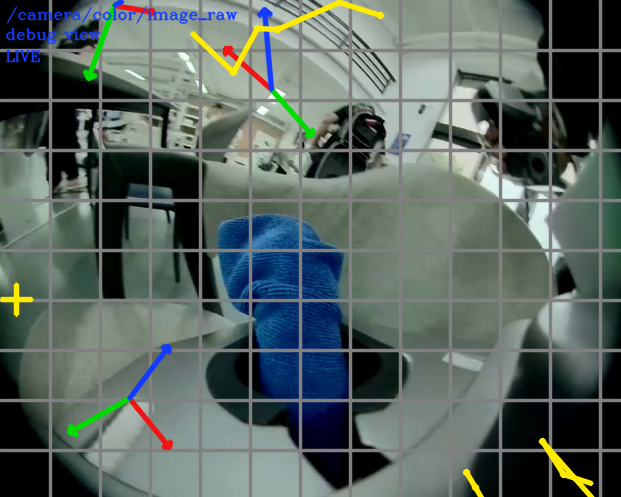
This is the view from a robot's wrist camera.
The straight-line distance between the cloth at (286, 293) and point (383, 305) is 0.157 metres.
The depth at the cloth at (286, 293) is 0.068 metres.
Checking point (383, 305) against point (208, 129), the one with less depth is point (383, 305).
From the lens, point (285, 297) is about 0.068 metres away.
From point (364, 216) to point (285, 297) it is 0.149 metres.
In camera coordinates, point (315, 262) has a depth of 0.081 metres.
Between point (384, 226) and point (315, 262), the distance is 0.133 metres.
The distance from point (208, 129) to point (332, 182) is 0.371 metres.
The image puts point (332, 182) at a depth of 0.172 metres.
